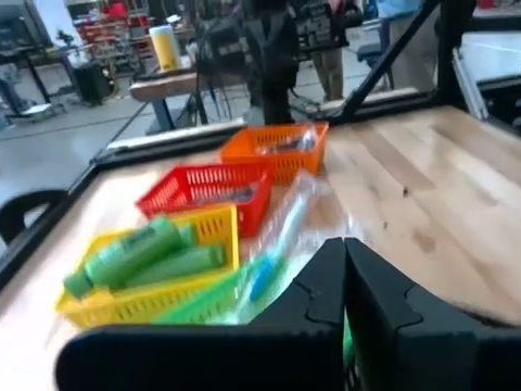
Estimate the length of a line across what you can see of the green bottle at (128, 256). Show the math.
Real span ≈ 3.4 cm
Endpoints: (119, 240), (137, 272)
Apparent span = √((137 − 119)² + (272 − 240)²) = 37 px
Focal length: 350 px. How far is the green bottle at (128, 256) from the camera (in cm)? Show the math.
Depth = focal length × real span ÷ apparent span = 350 × 3.4 ÷ 37 = 32.2 cm
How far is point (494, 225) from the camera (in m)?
0.388
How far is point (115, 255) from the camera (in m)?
0.314
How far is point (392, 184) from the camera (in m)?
0.502
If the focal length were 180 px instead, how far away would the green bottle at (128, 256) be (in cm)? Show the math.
Depth = focal length × real span ÷ apparent span = 180 × 3.4 ÷ 37 = 16.5 cm
